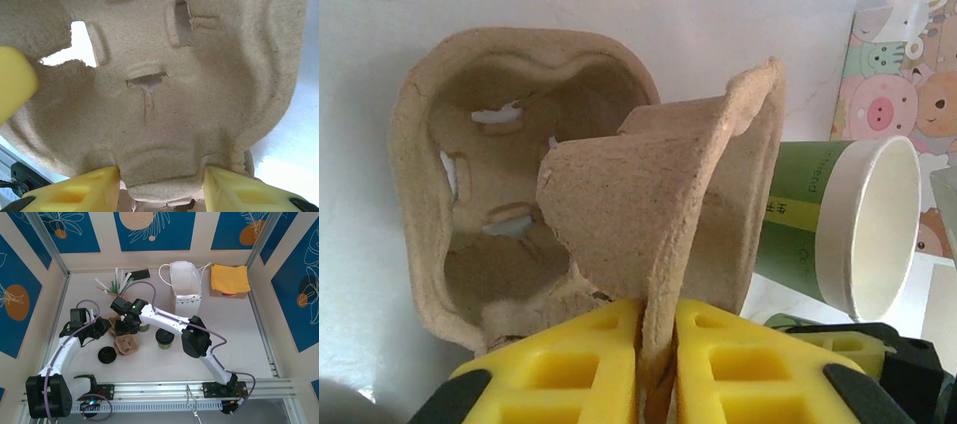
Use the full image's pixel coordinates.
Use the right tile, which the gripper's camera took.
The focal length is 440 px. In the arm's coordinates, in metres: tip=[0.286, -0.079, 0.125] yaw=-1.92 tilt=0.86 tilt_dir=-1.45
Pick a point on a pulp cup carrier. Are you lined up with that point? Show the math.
Pulp cup carrier: at (672, 193)
Where the gripper would land if it went straight down: (456, 231)
Offset right in the image ≈ -0.003 m
Offset up in the image ≈ 0.029 m
Image right, in the arm's axes = (cos(yaw), sin(yaw)) = (cos(-1.92), sin(-1.92)) = (-0.342, -0.940)
Image up, in the arm's axes = (-sin(yaw), cos(yaw)) = (0.940, -0.342)
Move = offset right × image right + offset up × image up = -0.003 × (-0.342, -0.940) + 0.029 × (0.940, -0.342) = (0.028, -0.007) m
Goal = tip + move = (0.286, -0.079) + (0.028, -0.007) = (0.314, -0.086) m
Distance to move = √(0.028² + (-0.007)²) = 0.029 m
Lined up (within 0.02 m)? 0.029 ≥ 0.02, so no
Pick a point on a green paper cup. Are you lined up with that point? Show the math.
Green paper cup: at (850, 227)
Where the gripper would land if it went straight down: (456, 231)
Offset right in the image ≈ 0.108 m
Offset up in the image ≈ -0.001 m
Image right, in the arm's axes = (cos(yaw), sin(yaw)) = (cos(-1.92), sin(-1.92)) = (-0.342, -0.940)
Image up, in the arm's axes = (-sin(yaw), cos(yaw)) = (0.940, -0.342)
Move = offset right × image right + offset up × image up = 0.108 × (-0.342, -0.940) + (-0.001) × (0.940, -0.342) = (-0.038, -0.101) m
Goal = tip + move = (0.286, -0.079) + (-0.038, -0.101) = (0.248, -0.180) m
Distance to move = √((-0.038)² + (-0.101)²) = 0.108 m
Lined up (within 0.02 m)? 0.108 ≥ 0.02, so no
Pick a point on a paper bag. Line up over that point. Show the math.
Paper bag: at (930, 80)
Where the gripper would land if it went straight down: (456, 231)
Offset right in the image ≈ 0.345 m
Offset up in the image ≈ 0.067 m
Image right, in the arm's axes = (cos(yaw), sin(yaw)) = (cos(-1.92), sin(-1.92)) = (-0.342, -0.940)
Image up, in the arm's axes = (-sin(yaw), cos(yaw)) = (0.940, -0.342)
Move = offset right × image right + offset up × image up = 0.345 × (-0.342, -0.940) + 0.067 × (0.940, -0.342) = (-0.055, -0.347) m
Goal = tip + move = (0.286, -0.079) + (-0.055, -0.347) = (0.231, -0.426) m
Distance to move = √((-0.055)² + (-0.347)²) = 0.351 m
Lined up already (within 0.02 m)? 0.351 ≥ 0.02, so no
